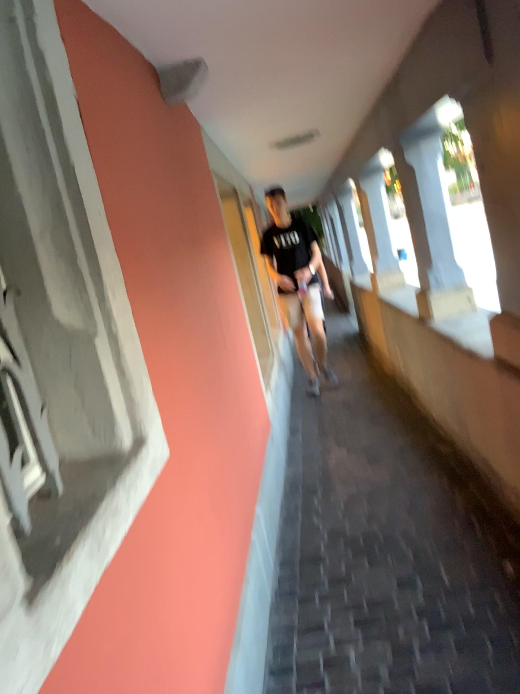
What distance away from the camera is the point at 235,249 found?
172 inches

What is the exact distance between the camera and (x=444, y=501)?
2795 mm

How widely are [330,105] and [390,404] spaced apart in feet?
7.30

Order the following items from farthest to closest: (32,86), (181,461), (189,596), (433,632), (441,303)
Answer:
(441,303), (433,632), (181,461), (189,596), (32,86)

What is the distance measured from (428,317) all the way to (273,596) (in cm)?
201

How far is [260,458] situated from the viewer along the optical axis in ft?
9.67

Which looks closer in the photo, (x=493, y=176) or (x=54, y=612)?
(x=54, y=612)

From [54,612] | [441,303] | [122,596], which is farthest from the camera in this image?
[441,303]

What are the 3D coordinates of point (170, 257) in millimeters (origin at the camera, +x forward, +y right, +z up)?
(1880, -285, 265)

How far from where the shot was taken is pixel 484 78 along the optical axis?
1.96 meters

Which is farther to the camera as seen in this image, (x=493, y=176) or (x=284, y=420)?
(x=284, y=420)

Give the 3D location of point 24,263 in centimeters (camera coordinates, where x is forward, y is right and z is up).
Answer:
(126, -51, 17)

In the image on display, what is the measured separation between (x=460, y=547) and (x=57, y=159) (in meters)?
2.10

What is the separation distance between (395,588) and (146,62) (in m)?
2.10

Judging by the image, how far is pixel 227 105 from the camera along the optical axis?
2.94 m

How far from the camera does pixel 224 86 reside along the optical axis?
2.62 meters

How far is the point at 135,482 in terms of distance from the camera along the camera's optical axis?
4.01ft

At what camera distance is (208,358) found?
2191 millimetres

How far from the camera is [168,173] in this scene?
207cm

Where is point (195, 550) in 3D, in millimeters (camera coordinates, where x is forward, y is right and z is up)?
(1518, -166, -551)

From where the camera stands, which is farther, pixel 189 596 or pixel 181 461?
pixel 181 461

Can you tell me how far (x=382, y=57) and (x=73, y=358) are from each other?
85.8 inches

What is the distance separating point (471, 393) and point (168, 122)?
1.85 m
